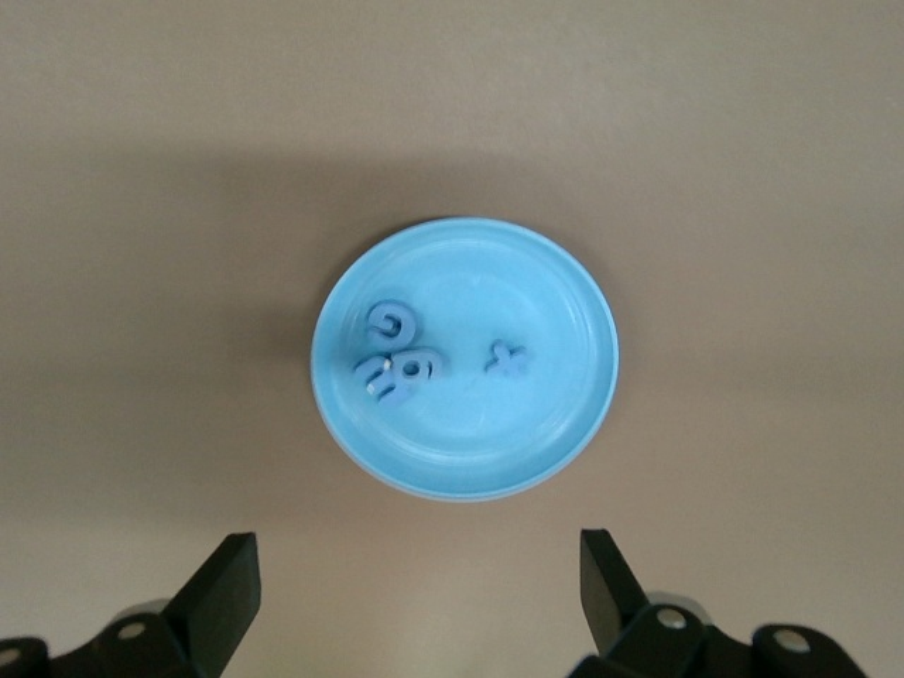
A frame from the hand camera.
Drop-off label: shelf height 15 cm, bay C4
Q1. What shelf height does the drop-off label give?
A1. 15 cm

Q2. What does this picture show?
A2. A round blue dish holding a few small blue character-shaped pieces sits on a plain beige surface, with dark gripper fingers at the bottom edge.

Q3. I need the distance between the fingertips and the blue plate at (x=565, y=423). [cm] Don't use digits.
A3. Twenty-three centimetres

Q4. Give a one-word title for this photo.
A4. Plate

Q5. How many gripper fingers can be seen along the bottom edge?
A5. Two gripper fingers can be seen.

